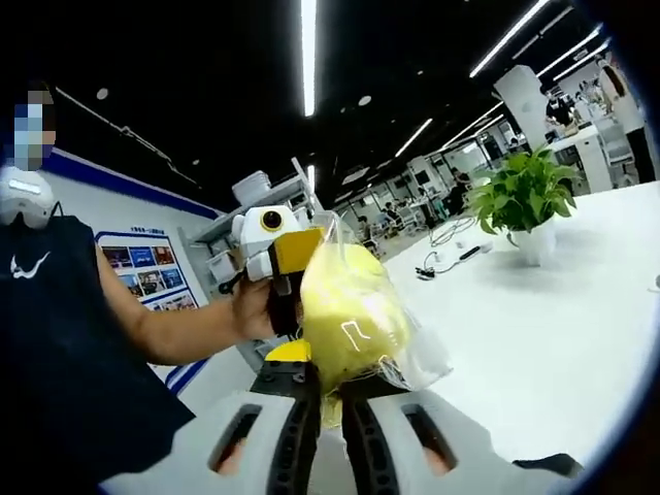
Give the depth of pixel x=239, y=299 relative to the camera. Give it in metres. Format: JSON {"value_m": 0.23}
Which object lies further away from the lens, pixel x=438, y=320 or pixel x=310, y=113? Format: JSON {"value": "pixel x=310, y=113"}
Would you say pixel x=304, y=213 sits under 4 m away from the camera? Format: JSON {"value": true}
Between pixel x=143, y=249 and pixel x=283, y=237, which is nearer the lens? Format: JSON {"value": "pixel x=283, y=237"}
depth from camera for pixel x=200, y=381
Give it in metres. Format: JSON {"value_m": 1.26}
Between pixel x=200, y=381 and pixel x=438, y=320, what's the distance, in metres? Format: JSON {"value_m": 1.78}
